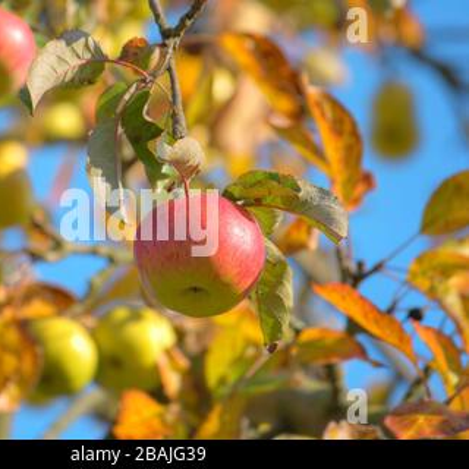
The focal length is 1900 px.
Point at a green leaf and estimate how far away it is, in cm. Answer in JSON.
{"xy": [292, 200], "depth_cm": 99.6}
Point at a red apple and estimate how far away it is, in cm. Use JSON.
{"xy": [194, 261], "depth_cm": 97.0}
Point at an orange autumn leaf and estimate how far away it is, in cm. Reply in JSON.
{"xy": [340, 147], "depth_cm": 123.4}
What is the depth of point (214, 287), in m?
0.98
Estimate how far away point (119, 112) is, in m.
1.02
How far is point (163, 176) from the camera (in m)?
1.02
